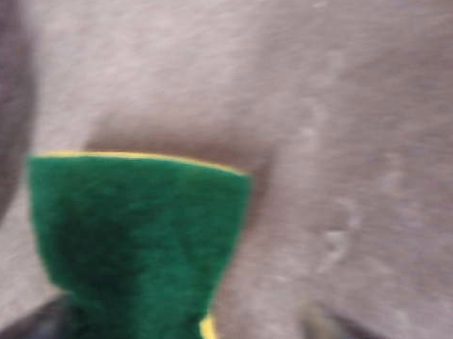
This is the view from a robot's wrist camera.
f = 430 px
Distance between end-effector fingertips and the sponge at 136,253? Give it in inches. about 1 inch
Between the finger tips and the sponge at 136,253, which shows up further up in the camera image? the sponge at 136,253
